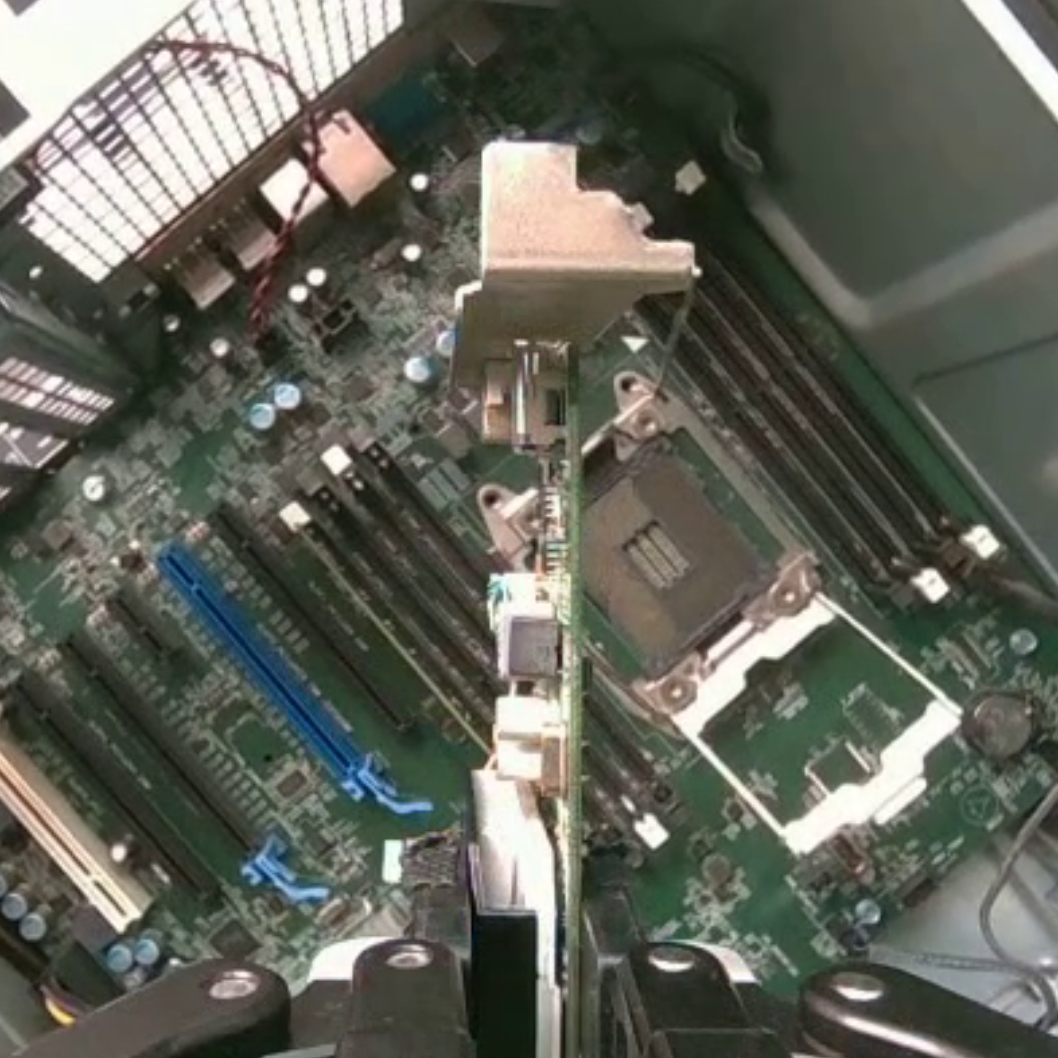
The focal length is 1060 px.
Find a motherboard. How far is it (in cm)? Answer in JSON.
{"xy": [195, 695], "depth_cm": 33.4}
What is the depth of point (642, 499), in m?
0.334
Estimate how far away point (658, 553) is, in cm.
33.5
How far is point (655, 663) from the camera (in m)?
0.335
